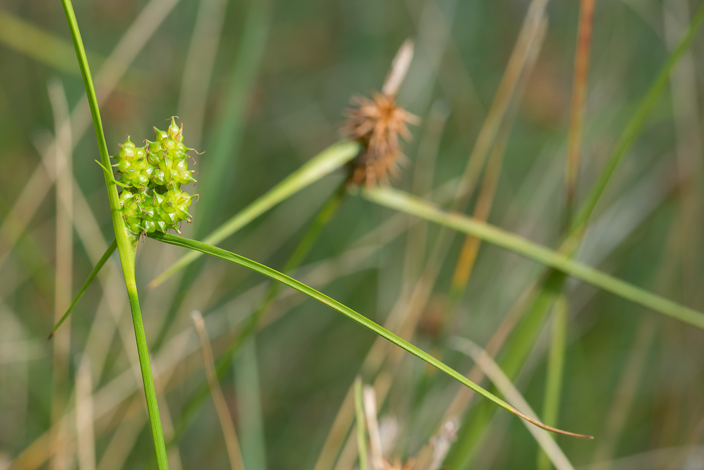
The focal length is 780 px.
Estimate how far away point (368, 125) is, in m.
0.107
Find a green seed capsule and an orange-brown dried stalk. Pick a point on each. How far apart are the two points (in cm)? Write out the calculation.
Green seed capsule: at (155, 182), depth ≈ 7.9 cm
Orange-brown dried stalk: at (381, 126), depth ≈ 10.6 cm
Gap in the image plane ≈ 2.6 cm
Depth gap = 10.6 - 7.9 = 2.7 cm
Distance = √(gap in the image plane² + depth gap²) = √(2.6² + 2.7²) = 3.7 cm
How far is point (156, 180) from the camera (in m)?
0.078
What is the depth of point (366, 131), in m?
0.107
